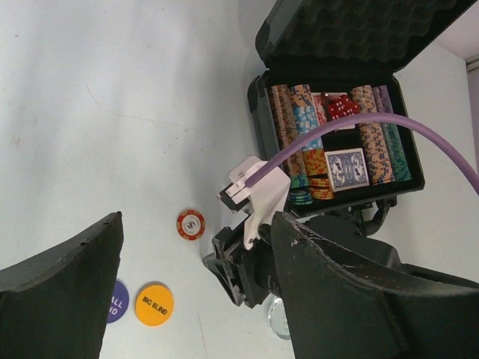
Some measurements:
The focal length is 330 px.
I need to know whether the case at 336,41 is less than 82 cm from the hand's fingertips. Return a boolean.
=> True
